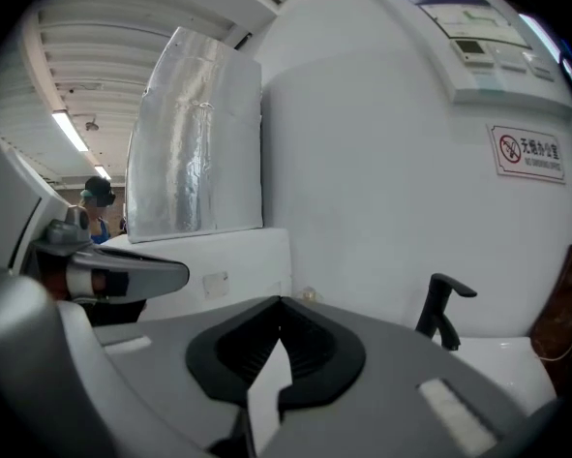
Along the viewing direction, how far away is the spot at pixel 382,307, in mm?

It's 301 mm away.

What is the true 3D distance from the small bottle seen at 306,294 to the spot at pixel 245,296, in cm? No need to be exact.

It's about 15 cm.

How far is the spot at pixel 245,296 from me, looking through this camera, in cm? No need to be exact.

Maybe 33 cm.

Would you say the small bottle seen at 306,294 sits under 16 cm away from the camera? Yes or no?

no

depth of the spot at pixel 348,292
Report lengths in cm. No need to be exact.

35 cm.

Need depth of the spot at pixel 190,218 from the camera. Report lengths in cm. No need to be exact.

28 cm from the camera.

